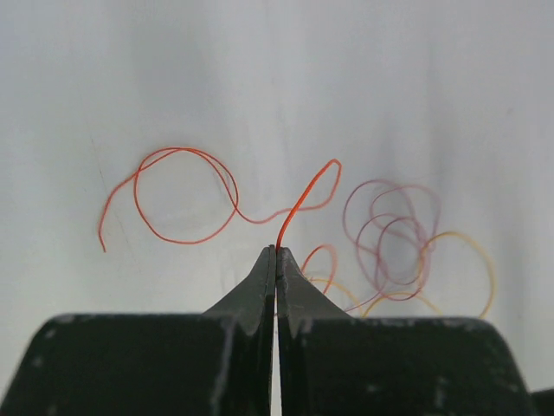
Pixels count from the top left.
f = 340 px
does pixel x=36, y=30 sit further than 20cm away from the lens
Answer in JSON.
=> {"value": true}
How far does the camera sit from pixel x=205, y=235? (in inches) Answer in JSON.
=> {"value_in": 13.7}
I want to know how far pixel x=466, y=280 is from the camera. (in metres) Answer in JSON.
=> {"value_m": 0.448}
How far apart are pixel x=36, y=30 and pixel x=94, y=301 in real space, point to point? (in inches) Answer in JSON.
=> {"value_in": 9.7}
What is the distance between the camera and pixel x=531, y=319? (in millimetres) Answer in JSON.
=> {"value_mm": 491}
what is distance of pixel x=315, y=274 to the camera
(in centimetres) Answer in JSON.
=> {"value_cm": 38.7}
